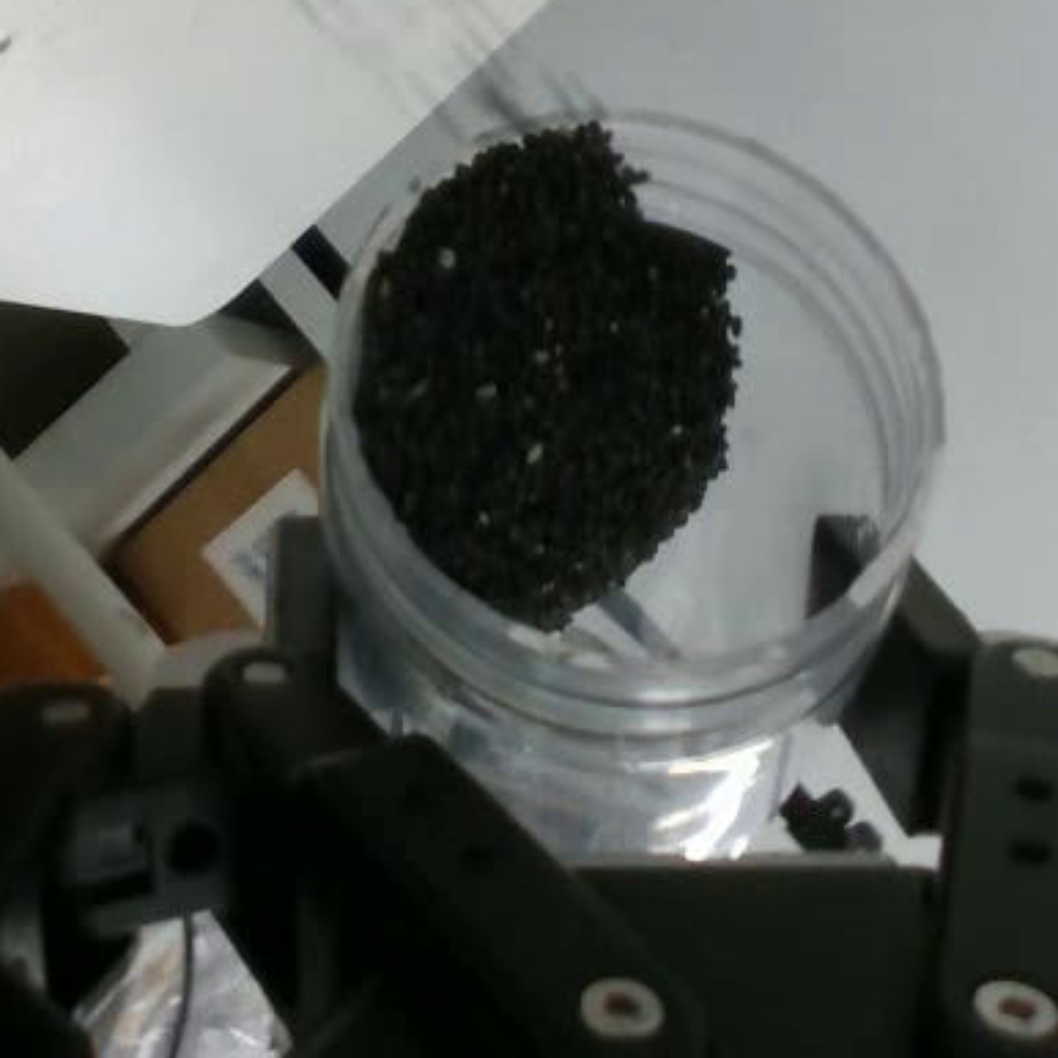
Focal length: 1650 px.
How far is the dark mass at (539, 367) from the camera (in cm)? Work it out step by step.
True span ~ 4.7 cm
Edges: (403, 231), (686, 514)
Span in the image = sqrt((686 - 403)**2 + (514 - 231)**2) = 400 px
Distance from the camera = focal length * true span / span in the image = 1650 * 4.7 / 400 = 19.4 cm
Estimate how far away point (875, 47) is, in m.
0.907
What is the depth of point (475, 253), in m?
0.184
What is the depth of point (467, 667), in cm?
15.9
